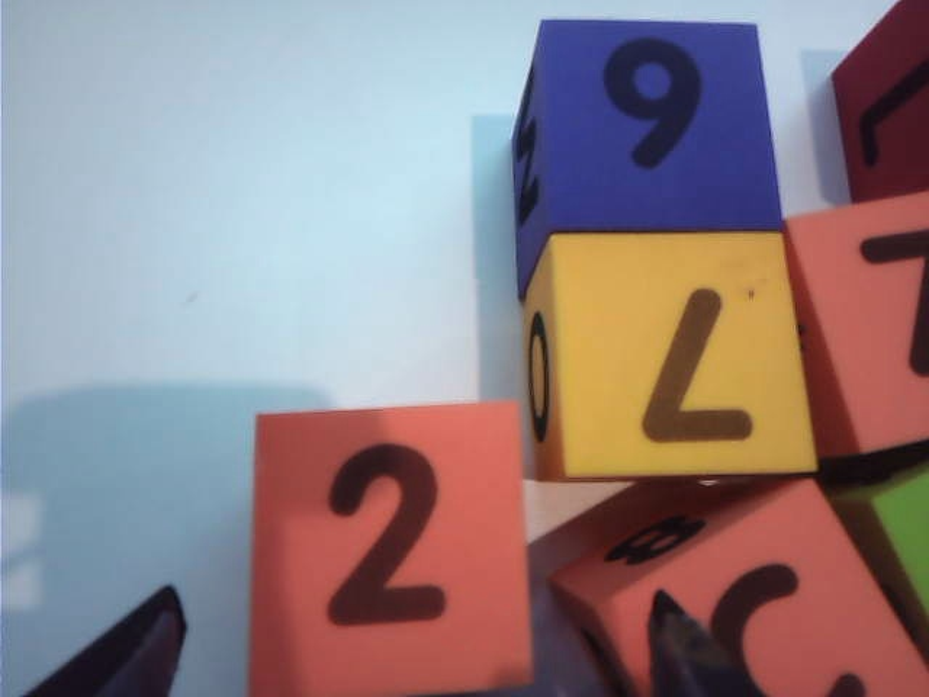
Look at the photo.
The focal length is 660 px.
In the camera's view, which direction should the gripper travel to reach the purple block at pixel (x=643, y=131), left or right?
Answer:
right
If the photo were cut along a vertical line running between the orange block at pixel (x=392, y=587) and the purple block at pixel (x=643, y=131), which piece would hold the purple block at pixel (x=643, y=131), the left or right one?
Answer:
right
